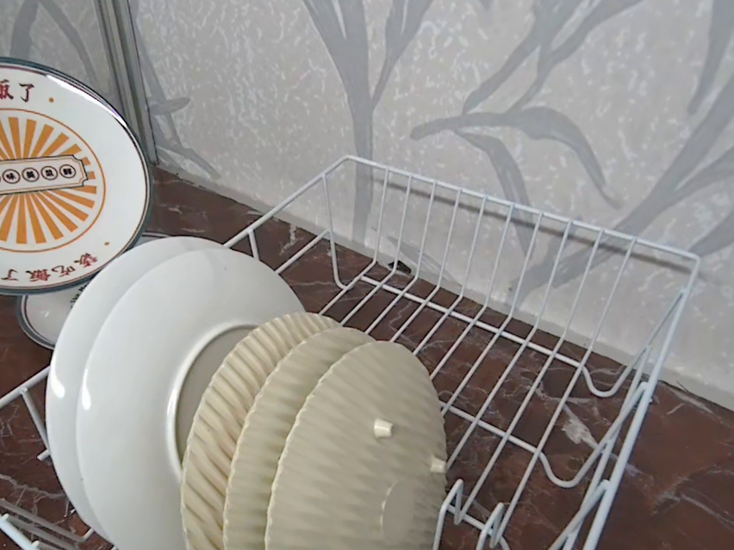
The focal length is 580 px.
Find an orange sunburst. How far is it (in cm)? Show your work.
Pixel: (6, 175)
Edges: (19, 111), (19, 250)
Size in pixels = 250 - 111 = 139 px
Actual size ≈ 11.0 cm
Depth = focal length * actual size / size in pixels = 580 * 11.0 / 139 = 45.9 cm
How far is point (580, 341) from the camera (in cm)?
58.5
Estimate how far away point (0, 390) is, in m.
0.538
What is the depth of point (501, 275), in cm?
62.7
